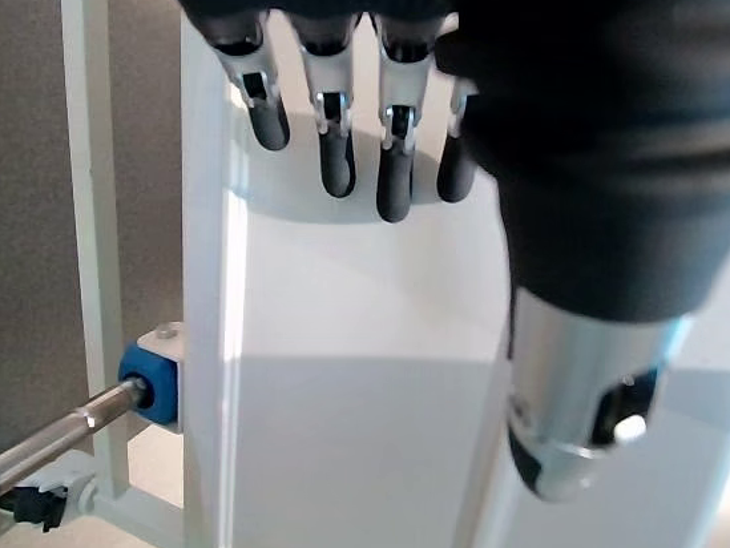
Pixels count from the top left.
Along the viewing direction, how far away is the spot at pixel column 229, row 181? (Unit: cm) approximately 19.8 centimetres
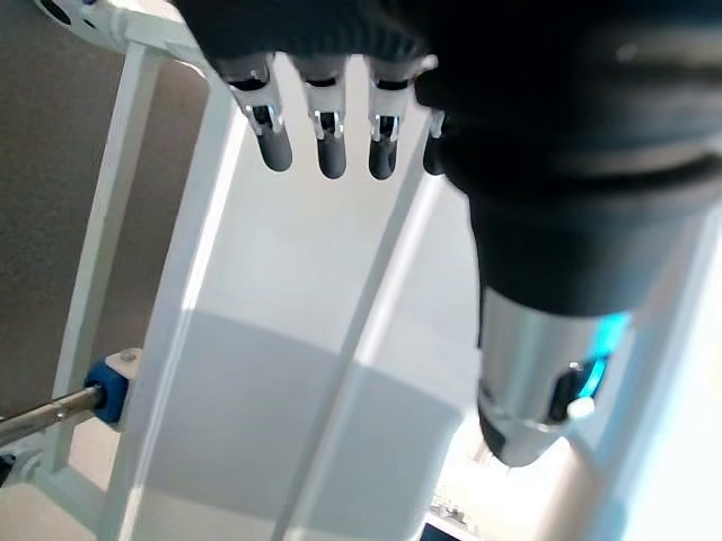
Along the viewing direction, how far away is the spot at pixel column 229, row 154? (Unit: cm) approximately 23.0 centimetres
